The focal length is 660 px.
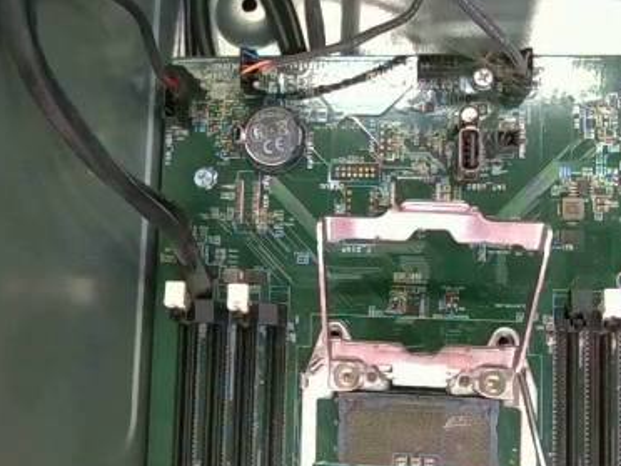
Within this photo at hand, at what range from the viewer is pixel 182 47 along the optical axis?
228 millimetres

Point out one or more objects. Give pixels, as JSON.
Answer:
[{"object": "cpu cover", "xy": [438, 221]}]

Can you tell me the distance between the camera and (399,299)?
220 millimetres

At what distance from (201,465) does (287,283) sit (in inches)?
2.65

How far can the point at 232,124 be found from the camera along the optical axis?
221 millimetres

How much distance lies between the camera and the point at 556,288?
219 millimetres

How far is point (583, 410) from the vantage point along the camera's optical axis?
0.217m

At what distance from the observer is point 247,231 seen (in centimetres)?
22.1

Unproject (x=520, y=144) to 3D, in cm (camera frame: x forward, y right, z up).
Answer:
(21.9, 7.0, 2.9)

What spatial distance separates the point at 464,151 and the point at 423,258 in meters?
0.038

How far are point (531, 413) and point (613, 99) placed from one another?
107 millimetres

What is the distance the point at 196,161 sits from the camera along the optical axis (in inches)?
8.72

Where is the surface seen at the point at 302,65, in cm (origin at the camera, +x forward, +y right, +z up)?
(22.1, -0.2, 5.6)

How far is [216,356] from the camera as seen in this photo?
8.68 inches

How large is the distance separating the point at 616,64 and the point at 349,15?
0.299 feet
